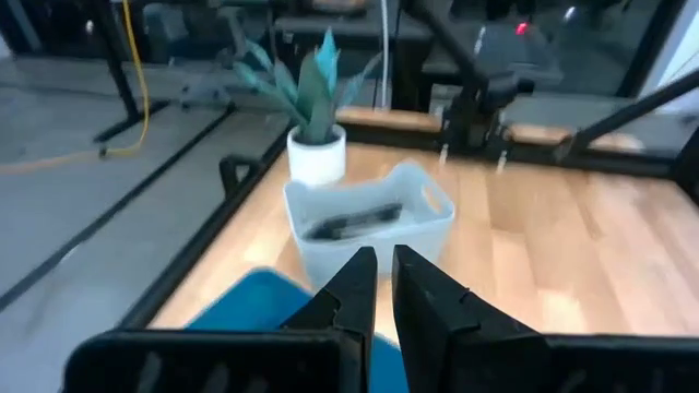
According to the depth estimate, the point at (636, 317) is 0.402 m from the camera.
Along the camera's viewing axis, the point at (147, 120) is 2.905 m out.
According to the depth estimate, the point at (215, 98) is 3.261 m from the camera.
